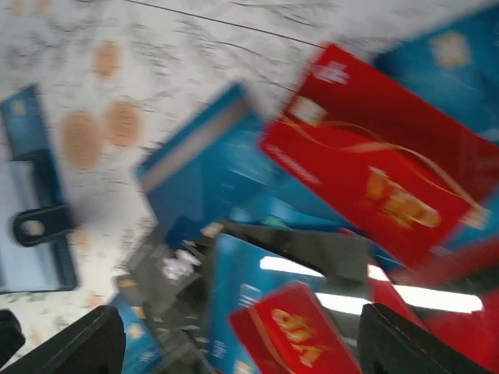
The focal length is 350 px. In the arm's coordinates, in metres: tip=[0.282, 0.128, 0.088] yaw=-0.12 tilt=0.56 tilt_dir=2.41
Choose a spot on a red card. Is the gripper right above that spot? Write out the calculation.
Red card: at (400, 167)
Spot straight below the gripper: (317, 257)
Offset right in the picture ≈ 0.033 m
Offset up in the picture ≈ 0.039 m
Picture right, in the arm's axes = (cos(yaw), sin(yaw)) = (cos(-0.12), sin(-0.12)) = (0.993, -0.120)
Picture up, in the arm's axes = (-sin(yaw), cos(yaw)) = (0.120, 0.993)
Move = offset right · picture right + offset up · picture up = 0.033 · (0.993, -0.120) + 0.039 · (0.120, 0.993) = (0.037, 0.035) m
Target = tip + move = (0.282, 0.128) + (0.037, 0.035) = (0.319, 0.163) m
Distance to move = √(0.037² + 0.035²) = 0.051 m
Lined up (within 0.02 m)? 0.051 ≥ 0.02, so no
